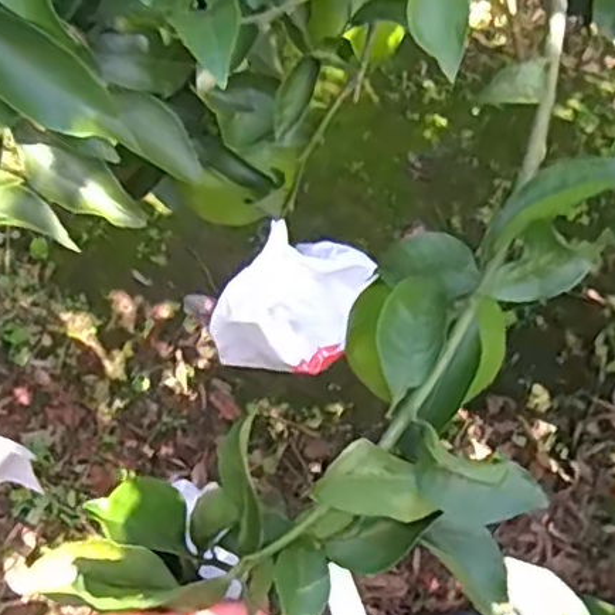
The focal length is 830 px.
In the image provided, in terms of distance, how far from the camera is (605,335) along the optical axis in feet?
4.389

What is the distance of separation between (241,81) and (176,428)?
0.966 metres

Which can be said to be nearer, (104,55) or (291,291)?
(104,55)

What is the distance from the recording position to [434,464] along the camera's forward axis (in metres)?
0.322

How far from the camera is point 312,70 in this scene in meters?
0.380

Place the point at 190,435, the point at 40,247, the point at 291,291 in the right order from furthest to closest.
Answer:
1. the point at 40,247
2. the point at 190,435
3. the point at 291,291

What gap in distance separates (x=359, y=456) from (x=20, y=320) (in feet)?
3.745

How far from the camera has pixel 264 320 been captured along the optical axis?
492 millimetres

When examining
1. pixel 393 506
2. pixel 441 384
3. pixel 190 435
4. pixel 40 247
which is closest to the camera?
pixel 393 506

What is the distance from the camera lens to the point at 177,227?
139.3 centimetres

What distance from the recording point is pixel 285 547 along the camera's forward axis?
351 millimetres

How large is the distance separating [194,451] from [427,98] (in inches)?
30.47

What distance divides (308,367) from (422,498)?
0.184m

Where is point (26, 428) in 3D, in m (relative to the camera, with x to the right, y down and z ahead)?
(-0.446, 0.192, 1.282)

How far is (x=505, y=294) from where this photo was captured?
342 mm

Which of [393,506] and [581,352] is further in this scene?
[581,352]

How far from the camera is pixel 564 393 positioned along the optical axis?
129.8 cm

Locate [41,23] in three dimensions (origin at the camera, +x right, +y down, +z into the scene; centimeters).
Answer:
(-9.3, -9.9, 29.2)

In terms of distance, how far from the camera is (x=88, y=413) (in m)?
1.296

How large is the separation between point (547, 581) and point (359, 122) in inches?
42.45

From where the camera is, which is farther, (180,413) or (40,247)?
(40,247)

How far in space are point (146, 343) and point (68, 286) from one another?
0.688ft

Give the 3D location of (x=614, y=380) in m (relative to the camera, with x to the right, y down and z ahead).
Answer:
(0.480, 0.116, 1.312)
